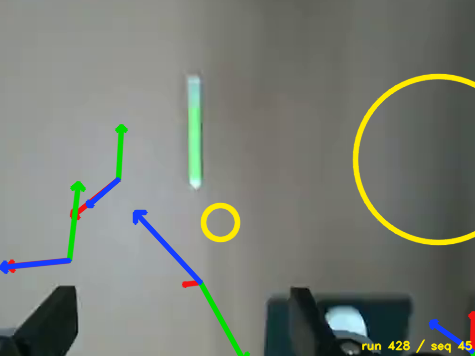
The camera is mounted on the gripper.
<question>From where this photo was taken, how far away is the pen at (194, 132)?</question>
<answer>roughly 0.444 metres</answer>
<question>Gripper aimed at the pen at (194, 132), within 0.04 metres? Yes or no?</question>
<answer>no</answer>
